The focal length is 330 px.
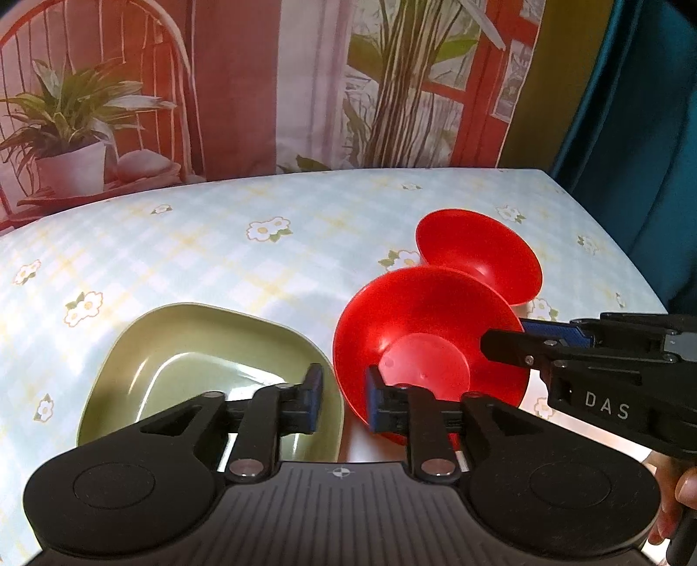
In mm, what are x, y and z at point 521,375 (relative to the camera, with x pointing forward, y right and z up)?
(159, 101, -45)

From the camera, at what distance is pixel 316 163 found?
479 millimetres

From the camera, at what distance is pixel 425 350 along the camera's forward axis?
206 millimetres

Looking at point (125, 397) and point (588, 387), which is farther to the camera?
point (125, 397)

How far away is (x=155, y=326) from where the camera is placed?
0.184 m

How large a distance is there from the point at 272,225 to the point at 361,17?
11.91 inches

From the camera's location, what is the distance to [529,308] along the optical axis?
0.934ft

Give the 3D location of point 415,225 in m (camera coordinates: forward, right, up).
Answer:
(0.347, 0.080, 0.075)

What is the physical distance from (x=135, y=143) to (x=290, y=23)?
0.271 m

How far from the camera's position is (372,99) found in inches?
15.98

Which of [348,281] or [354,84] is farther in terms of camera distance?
[354,84]

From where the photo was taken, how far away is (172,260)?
0.923 ft

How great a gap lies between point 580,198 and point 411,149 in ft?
1.258

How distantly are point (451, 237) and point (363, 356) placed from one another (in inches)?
6.44

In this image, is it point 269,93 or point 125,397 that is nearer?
point 125,397

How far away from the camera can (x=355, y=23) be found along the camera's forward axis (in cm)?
31.3

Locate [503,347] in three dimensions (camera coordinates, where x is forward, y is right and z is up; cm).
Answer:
(15.6, 8.5, -2.8)

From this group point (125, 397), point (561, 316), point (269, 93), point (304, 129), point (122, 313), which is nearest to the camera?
point (125, 397)

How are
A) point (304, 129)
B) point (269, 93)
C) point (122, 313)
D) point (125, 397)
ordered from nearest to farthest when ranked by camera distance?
point (125, 397) < point (122, 313) < point (269, 93) < point (304, 129)

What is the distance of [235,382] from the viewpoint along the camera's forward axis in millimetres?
200

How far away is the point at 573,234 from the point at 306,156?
42.2 centimetres

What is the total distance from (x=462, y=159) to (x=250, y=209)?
0.373 m

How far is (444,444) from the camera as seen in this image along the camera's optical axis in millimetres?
67
